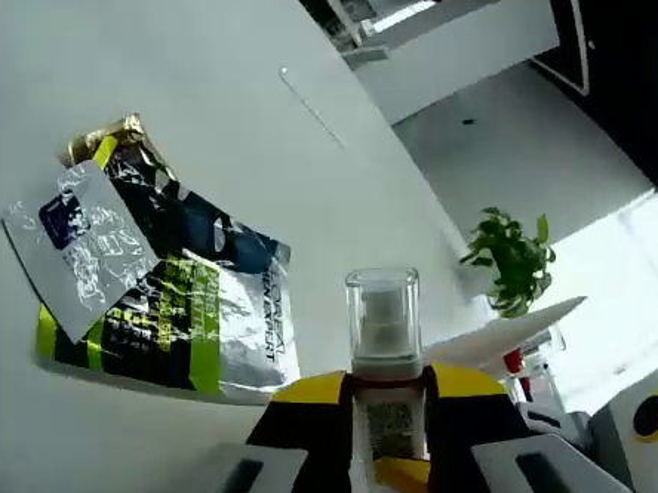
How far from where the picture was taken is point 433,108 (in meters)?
3.579

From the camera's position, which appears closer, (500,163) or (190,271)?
(190,271)

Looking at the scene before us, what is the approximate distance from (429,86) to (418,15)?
0.827m

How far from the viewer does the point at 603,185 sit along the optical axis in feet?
6.340

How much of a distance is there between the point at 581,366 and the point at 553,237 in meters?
1.106

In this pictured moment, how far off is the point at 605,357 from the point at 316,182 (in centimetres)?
244.4

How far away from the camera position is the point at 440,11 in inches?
91.10

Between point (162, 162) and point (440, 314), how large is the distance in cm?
54.7

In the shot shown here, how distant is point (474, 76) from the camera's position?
2552 mm

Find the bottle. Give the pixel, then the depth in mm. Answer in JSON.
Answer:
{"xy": [383, 381], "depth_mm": 108}

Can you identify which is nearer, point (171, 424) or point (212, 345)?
point (171, 424)

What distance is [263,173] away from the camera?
0.905ft

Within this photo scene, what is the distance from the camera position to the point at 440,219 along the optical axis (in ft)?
3.851

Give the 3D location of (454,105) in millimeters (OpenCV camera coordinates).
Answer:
(1507, -1758, 3405)

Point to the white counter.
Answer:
(131, 48)

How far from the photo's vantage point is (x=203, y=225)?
184mm

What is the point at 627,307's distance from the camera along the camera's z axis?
151.0cm

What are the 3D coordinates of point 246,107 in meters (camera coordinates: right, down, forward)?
(-0.089, -0.138, 0.291)
